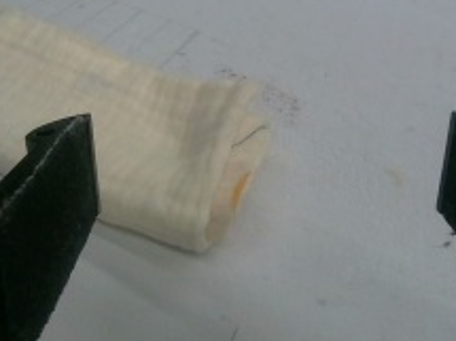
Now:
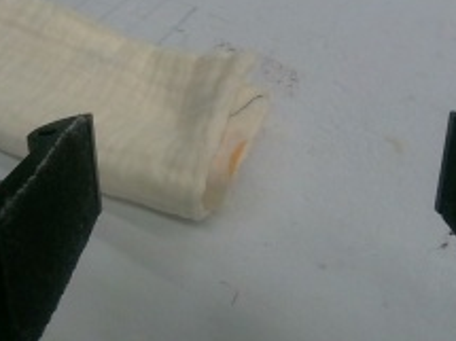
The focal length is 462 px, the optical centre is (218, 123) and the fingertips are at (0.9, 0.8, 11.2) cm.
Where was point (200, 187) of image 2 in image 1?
[203, 219]
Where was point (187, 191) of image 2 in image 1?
[190, 223]
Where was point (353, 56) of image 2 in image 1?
[353, 85]
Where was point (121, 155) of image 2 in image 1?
[124, 184]
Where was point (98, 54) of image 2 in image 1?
[100, 78]
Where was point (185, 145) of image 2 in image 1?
[189, 175]
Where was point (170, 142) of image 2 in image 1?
[174, 172]
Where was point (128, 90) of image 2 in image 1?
[130, 116]
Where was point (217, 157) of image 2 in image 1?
[221, 189]
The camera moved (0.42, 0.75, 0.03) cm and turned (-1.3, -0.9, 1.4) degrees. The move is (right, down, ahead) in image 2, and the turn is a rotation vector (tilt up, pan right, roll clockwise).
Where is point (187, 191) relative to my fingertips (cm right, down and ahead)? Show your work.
Match in image 1: (190, 223)
Lens distortion: small
Without the rotation = (190, 223) rotated by (1.3, 0.9, -1.4) degrees = (200, 213)
Parallax in y = 213 − 191 = 22 px
Pixels from centre = 213 − 123 = 90 px
Depth = (focal length × move down − pixels from centre × move ahead) ÷ parallax = (462 × 0.75 − 90 × 0.03) ÷ 22 = (346.5 − 2.7) ÷ 22 = 343.8 ÷ 22 = 15.6 cm
Right of the camera = (x − centre x) × depth ÷ focal length = (187 − 218) × 15.6 ÷ 462 = -1.0 cm
Down from the camera = (y − centre y) × depth ÷ focal length = (191 − 123) × 15.6 ÷ 462 = 2.3 cm
Offset = (right, down, depth) − fingertips = (-1.0, 2.3, 15.6) − (0.9, 0.8, 11.2) = (-1.9, 1.5, 4.4) cm
Between the fingers? no
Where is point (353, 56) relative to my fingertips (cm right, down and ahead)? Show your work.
Match in image 1: (353, 85)
Lens distortion: small
Without the rotation = (353, 85) rotated by (1.3, 0.9, -1.4) degrees = (360, 71)
Parallax in y = 71 − 56 = 15 px
Pixels from centre = 71 − 123 = -52 px
Depth = (focal length × move down − pixels from centre × move ahead) ÷ parallax = (462 × 0.75 − (-52) × 0.03) ÷ 15 = (346.5 − (-1.56)) ÷ 15 = 348.06 ÷ 15 = 23.2 cm
Right of the camera = (x − centre x) × depth ÷ focal length = (353 − 218) × 23.2 ÷ 462 = 6.8 cm
Down from the camera = (y − centre y) × depth ÷ focal length = (56 − 123) × 23.2 ÷ 462 = -3.4 cm
Offset = (right, down, depth) − fingertips = (6.8, -3.4, 23.2) − (0.9, 0.8, 11.2) = (5.9, -4.2, 12.0) cm
Between the fingers? no
